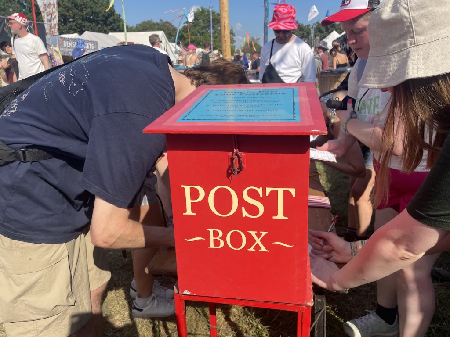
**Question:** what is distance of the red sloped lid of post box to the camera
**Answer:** Roughly 1.25 m from the viewpoint.

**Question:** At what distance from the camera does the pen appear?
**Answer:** I'd estimate 1.57 m.

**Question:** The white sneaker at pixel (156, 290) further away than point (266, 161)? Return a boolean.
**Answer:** True

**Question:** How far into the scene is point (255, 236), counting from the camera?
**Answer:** 1.26 m or so.

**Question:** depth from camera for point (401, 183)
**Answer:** Roughly 1.60 m from the viewpoint.

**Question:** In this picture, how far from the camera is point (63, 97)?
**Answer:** 1.33 m.

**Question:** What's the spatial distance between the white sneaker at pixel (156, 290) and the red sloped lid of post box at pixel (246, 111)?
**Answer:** Best guess: 1.06 m.

